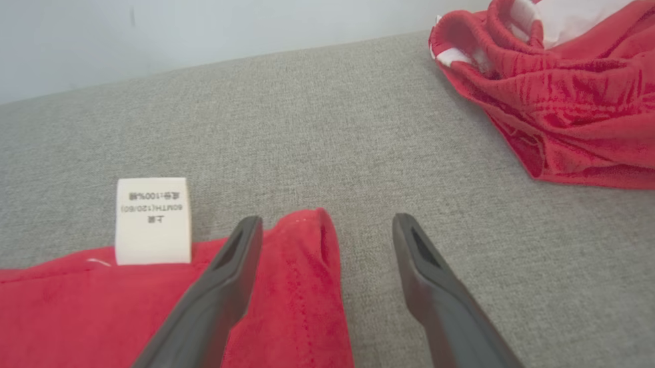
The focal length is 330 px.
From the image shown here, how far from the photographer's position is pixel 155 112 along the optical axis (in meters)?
0.219

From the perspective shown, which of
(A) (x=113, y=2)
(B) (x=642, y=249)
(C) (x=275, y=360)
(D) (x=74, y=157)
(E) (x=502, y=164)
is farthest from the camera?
(A) (x=113, y=2)

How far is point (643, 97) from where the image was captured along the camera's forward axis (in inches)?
5.14

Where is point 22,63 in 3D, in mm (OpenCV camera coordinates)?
(-370, -147, 413)

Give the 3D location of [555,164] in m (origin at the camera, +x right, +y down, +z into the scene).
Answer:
(0.097, -0.009, 0.137)

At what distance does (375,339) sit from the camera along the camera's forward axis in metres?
0.107

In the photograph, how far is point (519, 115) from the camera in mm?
149

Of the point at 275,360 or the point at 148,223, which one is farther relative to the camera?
the point at 148,223

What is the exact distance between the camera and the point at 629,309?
0.107 m

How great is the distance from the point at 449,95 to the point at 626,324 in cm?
14.5

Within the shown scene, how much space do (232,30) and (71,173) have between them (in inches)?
11.84

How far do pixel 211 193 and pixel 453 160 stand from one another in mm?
118

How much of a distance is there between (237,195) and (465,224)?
10.3cm

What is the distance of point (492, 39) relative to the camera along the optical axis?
177mm

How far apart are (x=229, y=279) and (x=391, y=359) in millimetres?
60

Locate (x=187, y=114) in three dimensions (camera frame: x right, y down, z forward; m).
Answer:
(-0.088, -0.043, 0.215)

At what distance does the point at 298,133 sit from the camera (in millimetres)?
189

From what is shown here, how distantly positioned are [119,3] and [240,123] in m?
0.308

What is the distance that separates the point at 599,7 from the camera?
0.641 feet

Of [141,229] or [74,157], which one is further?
[74,157]

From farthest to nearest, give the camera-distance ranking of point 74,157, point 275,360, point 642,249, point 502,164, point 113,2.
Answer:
point 113,2
point 74,157
point 502,164
point 642,249
point 275,360

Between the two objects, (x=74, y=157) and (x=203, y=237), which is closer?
(x=203, y=237)

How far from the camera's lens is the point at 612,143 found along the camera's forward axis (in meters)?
0.127
